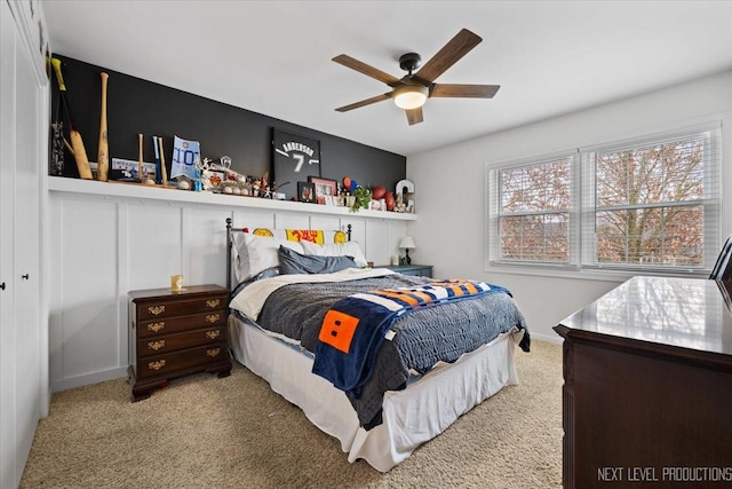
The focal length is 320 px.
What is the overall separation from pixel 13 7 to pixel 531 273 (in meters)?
4.52

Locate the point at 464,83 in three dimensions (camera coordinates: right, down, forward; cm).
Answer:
(90, -146, 286)

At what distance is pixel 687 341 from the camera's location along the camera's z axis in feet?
2.31

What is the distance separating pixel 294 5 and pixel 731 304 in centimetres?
256

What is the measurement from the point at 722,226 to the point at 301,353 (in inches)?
142

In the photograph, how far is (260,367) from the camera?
8.64 feet

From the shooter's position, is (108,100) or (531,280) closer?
(108,100)

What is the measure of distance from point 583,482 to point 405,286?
194 centimetres

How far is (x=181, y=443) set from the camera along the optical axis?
1812 mm

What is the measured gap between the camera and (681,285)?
1748mm

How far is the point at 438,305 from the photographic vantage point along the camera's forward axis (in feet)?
6.48

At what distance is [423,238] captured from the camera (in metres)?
4.98

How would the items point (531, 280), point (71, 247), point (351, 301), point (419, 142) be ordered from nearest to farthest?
1. point (351, 301)
2. point (71, 247)
3. point (531, 280)
4. point (419, 142)

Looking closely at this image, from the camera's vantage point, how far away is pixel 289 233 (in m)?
3.58

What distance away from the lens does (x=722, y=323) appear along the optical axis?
0.87 m

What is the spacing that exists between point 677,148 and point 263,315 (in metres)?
4.00

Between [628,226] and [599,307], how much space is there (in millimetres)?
2859

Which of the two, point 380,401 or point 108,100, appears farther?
point 108,100

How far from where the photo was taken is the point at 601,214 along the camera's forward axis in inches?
132

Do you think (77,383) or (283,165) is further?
(283,165)

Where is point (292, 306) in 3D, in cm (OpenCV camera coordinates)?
(-53, 44, 225)

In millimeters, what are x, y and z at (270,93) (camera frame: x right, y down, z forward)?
(-933, -1475, 3080)

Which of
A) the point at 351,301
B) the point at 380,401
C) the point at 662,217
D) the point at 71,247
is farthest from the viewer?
the point at 662,217
